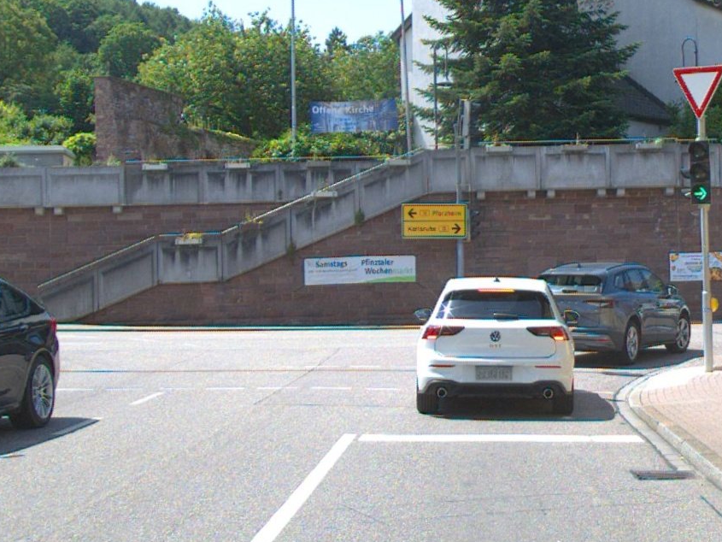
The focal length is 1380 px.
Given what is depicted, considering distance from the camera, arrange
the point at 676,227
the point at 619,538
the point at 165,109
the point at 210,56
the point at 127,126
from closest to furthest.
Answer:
the point at 619,538, the point at 676,227, the point at 127,126, the point at 165,109, the point at 210,56

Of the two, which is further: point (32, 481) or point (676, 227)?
point (676, 227)

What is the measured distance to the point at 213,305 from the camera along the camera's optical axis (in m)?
44.5

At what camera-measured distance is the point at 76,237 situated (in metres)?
47.7

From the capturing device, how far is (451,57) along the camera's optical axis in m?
58.6

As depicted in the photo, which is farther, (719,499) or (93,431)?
(93,431)

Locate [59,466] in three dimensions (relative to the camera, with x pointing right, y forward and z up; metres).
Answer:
(-2.38, 11.47, -1.49)

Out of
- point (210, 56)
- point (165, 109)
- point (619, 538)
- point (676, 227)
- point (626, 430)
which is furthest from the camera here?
point (210, 56)

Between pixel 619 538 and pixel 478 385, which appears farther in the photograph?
pixel 478 385

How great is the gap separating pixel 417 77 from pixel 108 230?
17.7 metres

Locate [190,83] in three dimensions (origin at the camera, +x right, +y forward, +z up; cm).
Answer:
(-773, 6527, 823)

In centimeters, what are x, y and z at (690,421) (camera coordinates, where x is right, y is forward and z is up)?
(314, 1294, -138)

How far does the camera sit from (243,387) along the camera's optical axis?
1865cm

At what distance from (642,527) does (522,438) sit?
4424 mm

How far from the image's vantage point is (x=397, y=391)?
700 inches

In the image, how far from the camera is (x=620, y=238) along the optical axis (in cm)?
4334

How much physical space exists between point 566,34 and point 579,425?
3747cm

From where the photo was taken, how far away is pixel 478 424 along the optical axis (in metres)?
13.9

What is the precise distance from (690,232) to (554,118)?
804 centimetres

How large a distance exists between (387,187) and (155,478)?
33.7 metres

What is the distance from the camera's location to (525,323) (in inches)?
572

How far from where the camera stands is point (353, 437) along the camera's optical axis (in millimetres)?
12890

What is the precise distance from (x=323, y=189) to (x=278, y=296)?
11.6 ft
